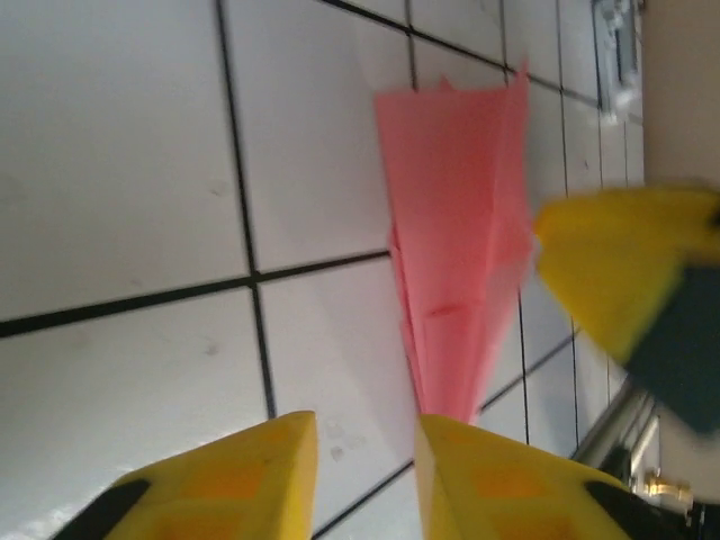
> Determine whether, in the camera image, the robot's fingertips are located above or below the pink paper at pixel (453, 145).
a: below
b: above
a
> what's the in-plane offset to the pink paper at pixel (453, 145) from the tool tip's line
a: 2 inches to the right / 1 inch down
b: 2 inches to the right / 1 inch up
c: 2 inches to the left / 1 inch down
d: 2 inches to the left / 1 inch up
b
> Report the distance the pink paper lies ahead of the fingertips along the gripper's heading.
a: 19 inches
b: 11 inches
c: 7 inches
c
